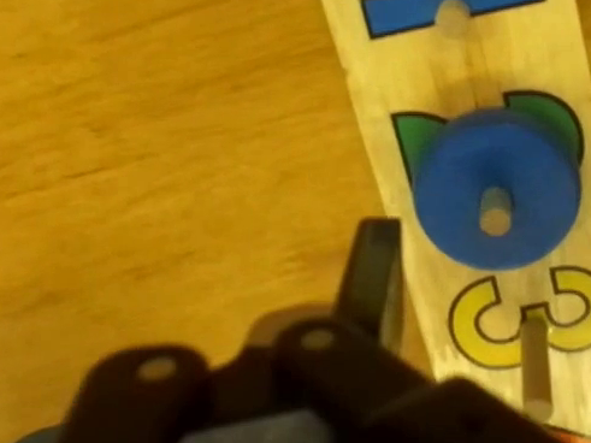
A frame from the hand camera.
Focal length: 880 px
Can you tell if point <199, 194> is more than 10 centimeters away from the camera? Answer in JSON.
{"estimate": true}

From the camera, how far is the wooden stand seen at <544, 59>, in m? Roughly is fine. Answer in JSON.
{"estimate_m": 0.19}

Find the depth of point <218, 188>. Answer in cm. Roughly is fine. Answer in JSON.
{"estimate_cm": 23}

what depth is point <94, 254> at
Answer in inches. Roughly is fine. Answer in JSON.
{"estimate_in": 10}

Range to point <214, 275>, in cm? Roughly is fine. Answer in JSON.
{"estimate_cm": 24}

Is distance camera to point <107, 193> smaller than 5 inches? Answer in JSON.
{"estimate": false}

